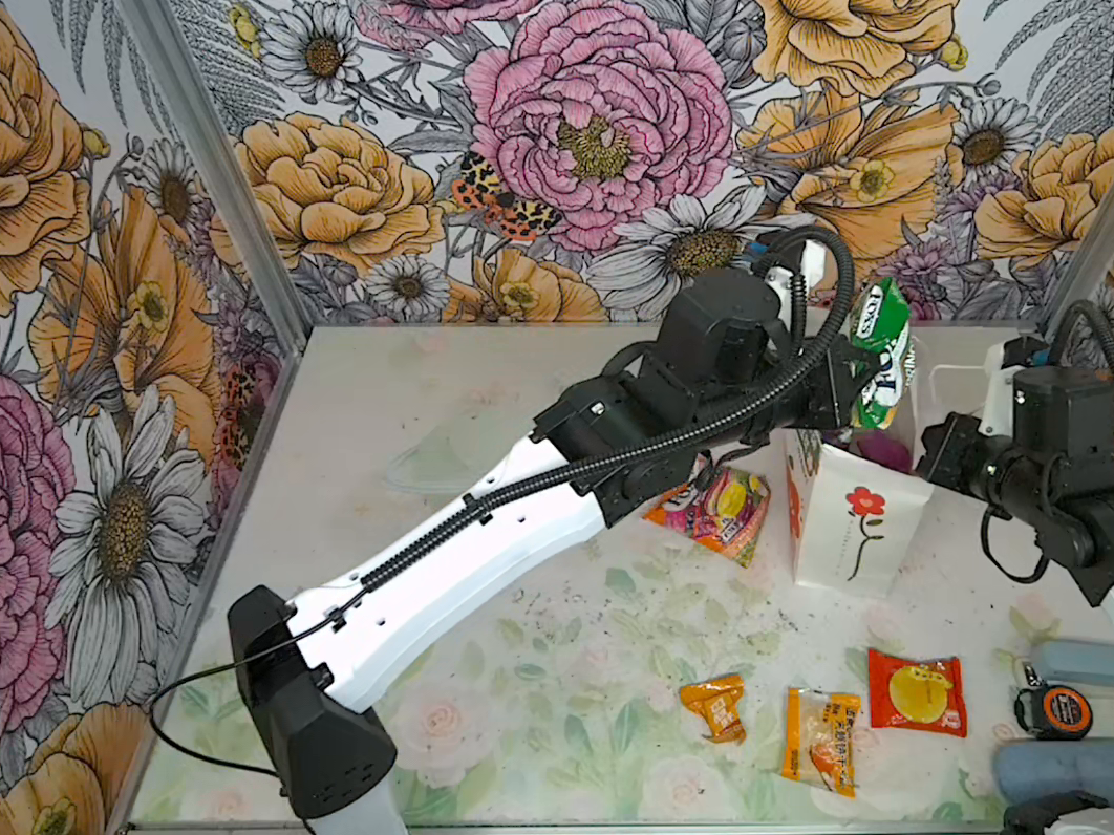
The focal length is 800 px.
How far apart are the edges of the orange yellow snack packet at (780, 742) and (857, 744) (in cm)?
7.9
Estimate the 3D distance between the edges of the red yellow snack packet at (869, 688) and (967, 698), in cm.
10.5
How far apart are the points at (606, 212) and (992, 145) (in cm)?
51.6
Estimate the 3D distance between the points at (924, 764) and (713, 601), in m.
0.28
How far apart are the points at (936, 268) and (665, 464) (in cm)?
86.7
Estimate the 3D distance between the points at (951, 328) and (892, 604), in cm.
53.0
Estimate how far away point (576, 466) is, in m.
0.47
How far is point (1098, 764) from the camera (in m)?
0.80
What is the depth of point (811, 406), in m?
0.58
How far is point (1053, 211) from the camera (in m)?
1.12
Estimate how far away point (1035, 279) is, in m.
1.23
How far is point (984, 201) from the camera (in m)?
1.11
